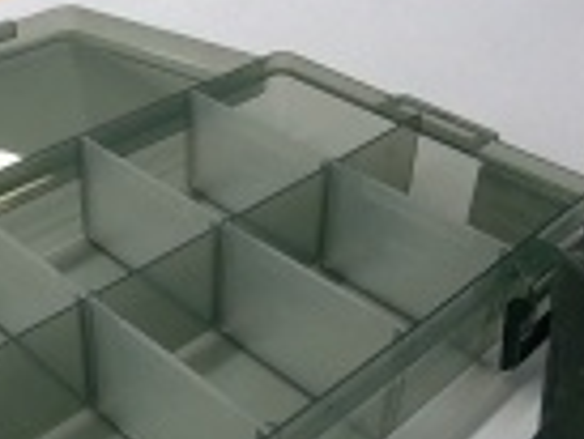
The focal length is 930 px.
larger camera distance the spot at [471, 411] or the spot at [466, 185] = spot at [466, 185]
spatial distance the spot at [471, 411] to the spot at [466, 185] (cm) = 8.4
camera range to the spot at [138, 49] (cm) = 44.1
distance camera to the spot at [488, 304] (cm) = 25.4
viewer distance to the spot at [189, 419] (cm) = 21.7
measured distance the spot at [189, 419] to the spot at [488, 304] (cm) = 8.8
